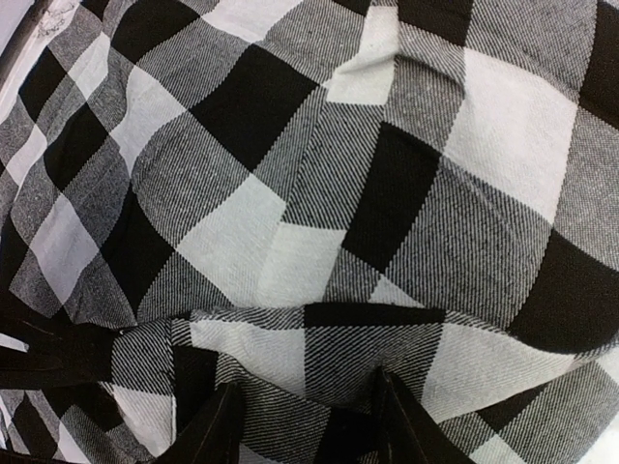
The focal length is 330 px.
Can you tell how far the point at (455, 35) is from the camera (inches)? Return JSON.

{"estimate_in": 3.2}

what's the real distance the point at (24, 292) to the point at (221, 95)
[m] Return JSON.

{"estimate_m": 0.146}

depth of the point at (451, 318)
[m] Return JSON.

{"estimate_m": 0.081}

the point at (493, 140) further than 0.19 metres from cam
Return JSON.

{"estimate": false}

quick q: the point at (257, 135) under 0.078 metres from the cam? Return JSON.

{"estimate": false}

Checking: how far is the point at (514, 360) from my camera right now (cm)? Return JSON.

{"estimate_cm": 7.2}

